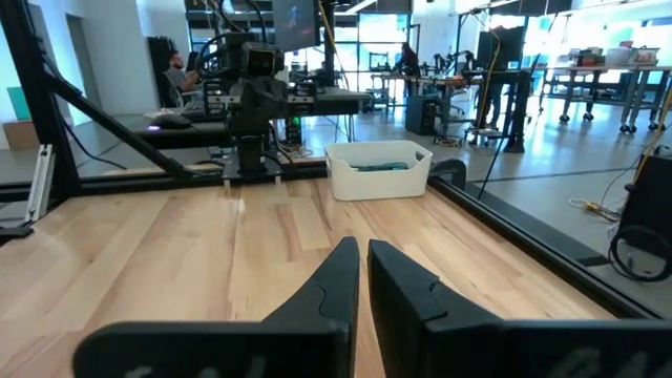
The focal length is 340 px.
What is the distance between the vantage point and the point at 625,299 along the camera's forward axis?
1.138 ft

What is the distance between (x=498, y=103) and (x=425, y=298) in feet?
15.514

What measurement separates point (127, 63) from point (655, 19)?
6854mm

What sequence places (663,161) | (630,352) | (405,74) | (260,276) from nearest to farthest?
1. (630,352)
2. (260,276)
3. (663,161)
4. (405,74)

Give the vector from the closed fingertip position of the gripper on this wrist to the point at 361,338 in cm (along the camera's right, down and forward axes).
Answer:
(1.6, 12.3, 21.8)

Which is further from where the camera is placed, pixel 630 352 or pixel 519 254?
pixel 519 254

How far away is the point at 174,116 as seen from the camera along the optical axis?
104.5 centimetres

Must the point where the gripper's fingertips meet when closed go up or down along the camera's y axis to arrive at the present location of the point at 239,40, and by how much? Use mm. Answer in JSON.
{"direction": "up", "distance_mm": 272}

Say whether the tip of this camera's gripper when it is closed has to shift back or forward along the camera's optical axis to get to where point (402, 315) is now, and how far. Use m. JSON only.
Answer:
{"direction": "back", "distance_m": 0.035}

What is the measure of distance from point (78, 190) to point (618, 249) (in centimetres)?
250.0

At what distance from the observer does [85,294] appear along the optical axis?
1.274ft

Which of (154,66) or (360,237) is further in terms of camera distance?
(154,66)

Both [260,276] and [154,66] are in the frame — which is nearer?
[260,276]

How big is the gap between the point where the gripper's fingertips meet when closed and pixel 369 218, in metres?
0.467

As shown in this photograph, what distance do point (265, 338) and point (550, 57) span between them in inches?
219.90

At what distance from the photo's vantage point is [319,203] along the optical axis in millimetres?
636

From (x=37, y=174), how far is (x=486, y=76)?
14.147ft

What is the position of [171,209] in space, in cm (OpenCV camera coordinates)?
(-29.0, 3.3, 60.8)

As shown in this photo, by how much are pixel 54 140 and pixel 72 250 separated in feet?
0.899

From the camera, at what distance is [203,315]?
35.8 cm

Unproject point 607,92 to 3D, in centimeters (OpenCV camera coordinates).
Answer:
(383.2, -137.4, 472.9)

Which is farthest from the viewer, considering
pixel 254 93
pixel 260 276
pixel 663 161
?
pixel 663 161

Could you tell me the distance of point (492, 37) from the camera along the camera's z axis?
3911mm

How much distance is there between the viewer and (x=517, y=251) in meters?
0.469

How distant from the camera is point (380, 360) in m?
0.302

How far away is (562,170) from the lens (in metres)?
3.270

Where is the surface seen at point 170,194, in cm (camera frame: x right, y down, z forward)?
(-32.3, 0.7, 67.3)
